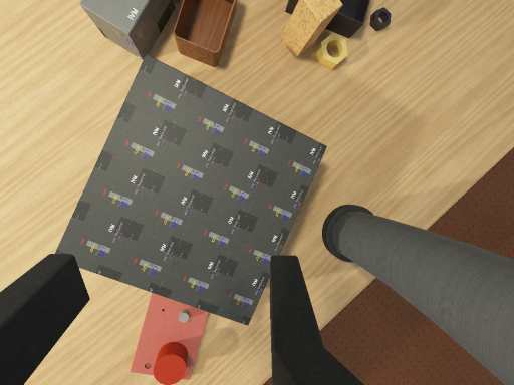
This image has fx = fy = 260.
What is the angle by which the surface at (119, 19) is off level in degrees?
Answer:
0°
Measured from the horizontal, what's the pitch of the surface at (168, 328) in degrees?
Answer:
0°
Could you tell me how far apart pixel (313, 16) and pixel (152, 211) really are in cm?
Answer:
28.9 centimetres
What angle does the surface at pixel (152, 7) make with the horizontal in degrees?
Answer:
89°
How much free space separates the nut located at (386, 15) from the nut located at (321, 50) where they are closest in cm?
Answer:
6.2 centimetres
